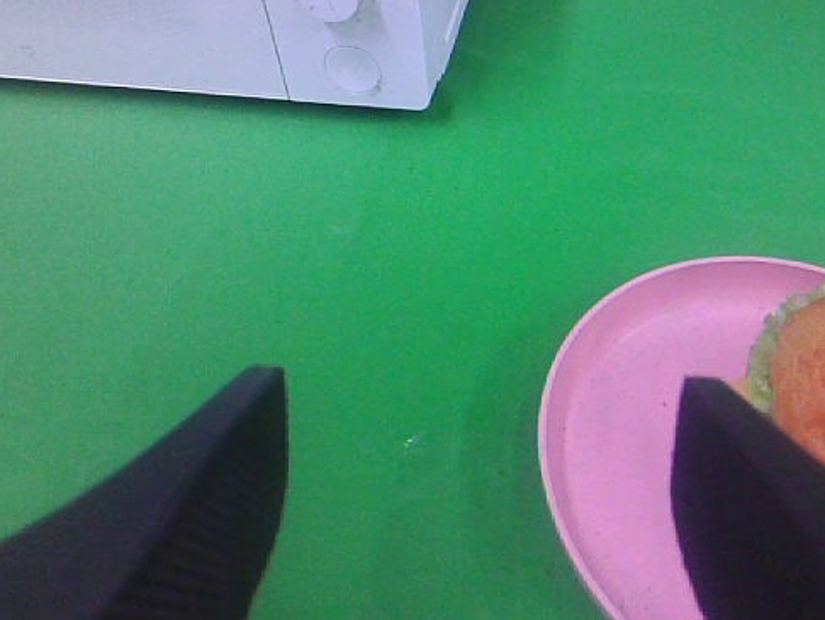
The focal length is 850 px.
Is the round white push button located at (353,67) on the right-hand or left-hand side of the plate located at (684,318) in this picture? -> Left.
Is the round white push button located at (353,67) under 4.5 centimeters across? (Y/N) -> Y.
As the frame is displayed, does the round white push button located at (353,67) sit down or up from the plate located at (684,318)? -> Up.
